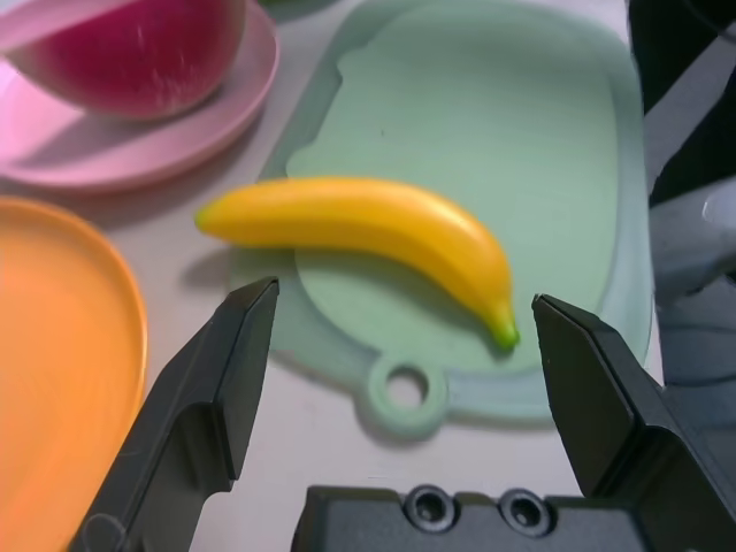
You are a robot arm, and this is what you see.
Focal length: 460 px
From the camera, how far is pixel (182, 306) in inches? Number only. 8.7
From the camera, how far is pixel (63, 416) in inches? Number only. 7.5
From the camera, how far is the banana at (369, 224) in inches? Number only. 8.2
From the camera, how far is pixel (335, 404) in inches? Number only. 7.8
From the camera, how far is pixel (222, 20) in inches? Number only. 10.2
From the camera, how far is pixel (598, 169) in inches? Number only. 10.6
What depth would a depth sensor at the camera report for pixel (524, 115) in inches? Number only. 11.6
